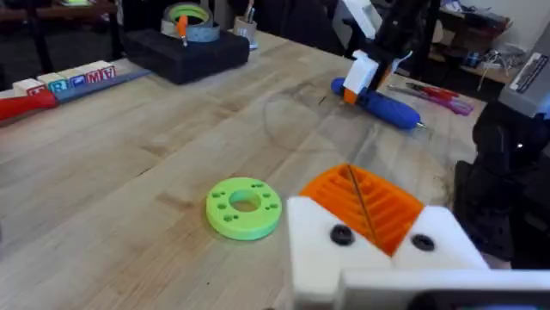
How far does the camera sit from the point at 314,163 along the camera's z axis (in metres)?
0.49

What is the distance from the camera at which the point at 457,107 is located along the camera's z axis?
29.36 inches

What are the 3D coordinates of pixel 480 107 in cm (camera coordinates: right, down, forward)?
(53.8, -13.2, 80.9)

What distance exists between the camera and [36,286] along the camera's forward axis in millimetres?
274

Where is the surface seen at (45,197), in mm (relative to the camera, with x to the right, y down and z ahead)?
(-257, 44, 353)

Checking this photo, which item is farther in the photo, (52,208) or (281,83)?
(281,83)

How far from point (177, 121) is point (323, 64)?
20.02 inches

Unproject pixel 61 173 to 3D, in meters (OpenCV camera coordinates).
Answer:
(-0.261, 0.019, 0.387)

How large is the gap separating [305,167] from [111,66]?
1.359 feet

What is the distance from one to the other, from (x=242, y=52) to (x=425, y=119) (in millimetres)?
443

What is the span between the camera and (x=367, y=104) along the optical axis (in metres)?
0.64

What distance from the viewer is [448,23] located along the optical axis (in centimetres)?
185.5

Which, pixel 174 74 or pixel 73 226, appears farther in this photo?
pixel 174 74

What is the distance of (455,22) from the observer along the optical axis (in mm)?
1836

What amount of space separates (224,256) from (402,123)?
0.45 metres

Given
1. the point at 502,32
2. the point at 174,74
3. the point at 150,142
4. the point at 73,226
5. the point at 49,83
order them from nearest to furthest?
the point at 73,226 → the point at 150,142 → the point at 49,83 → the point at 174,74 → the point at 502,32

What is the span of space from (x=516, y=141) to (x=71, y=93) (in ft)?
2.16

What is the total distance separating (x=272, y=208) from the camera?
0.36 m

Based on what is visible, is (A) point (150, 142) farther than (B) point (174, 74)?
No

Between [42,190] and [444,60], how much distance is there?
205.6 cm

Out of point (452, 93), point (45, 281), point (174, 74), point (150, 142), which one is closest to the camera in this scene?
point (45, 281)

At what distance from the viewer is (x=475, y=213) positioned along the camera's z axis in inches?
16.53

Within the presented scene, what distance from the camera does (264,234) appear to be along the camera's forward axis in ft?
1.15
